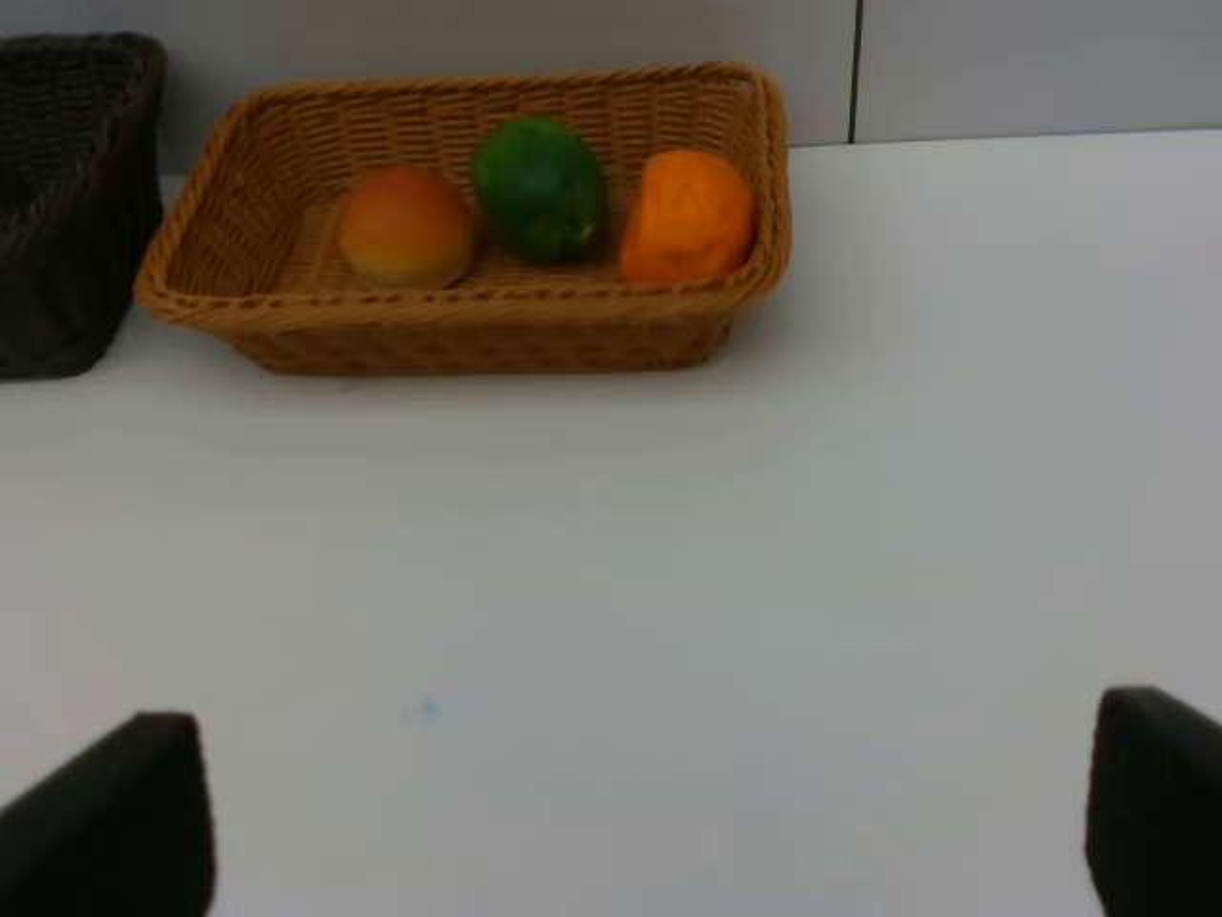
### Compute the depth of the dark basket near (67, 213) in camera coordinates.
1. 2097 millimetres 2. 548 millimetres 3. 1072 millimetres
2

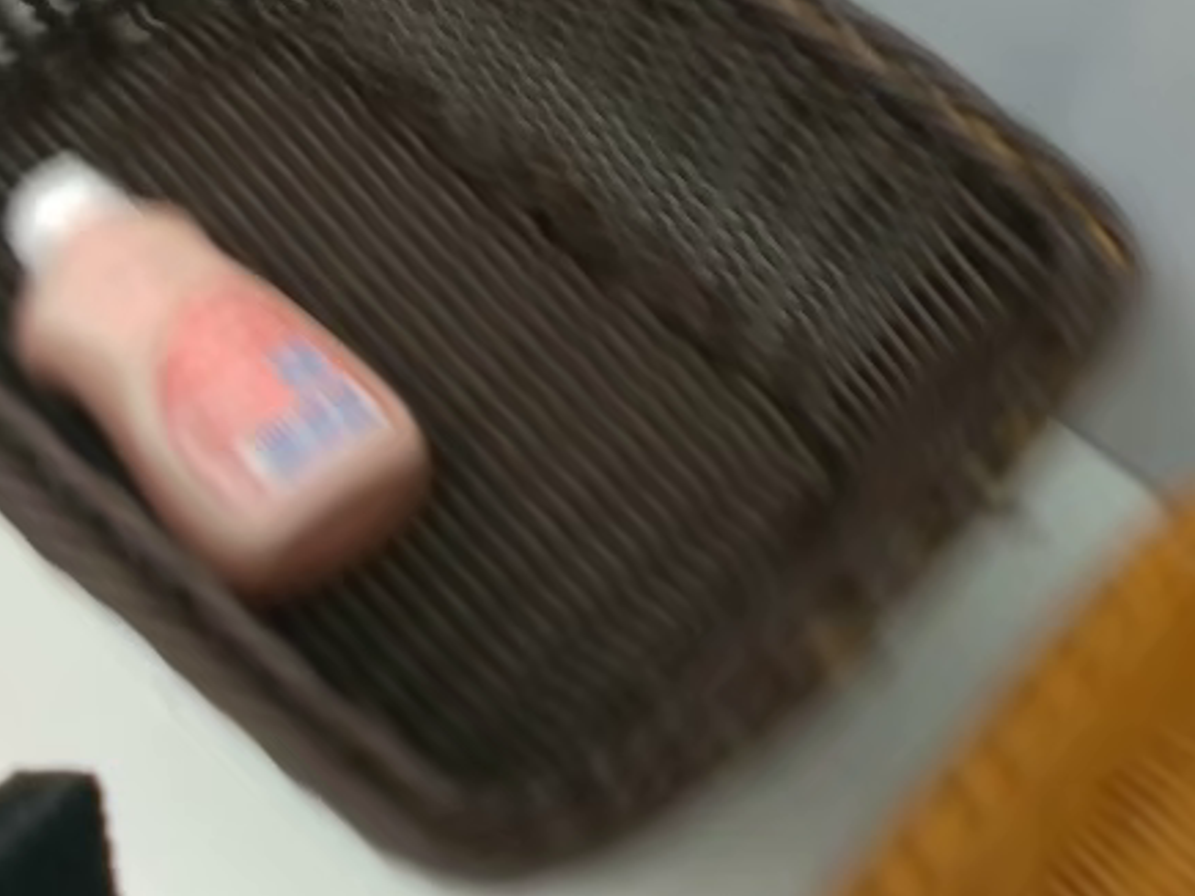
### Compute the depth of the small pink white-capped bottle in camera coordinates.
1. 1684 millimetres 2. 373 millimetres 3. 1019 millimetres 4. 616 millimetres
2

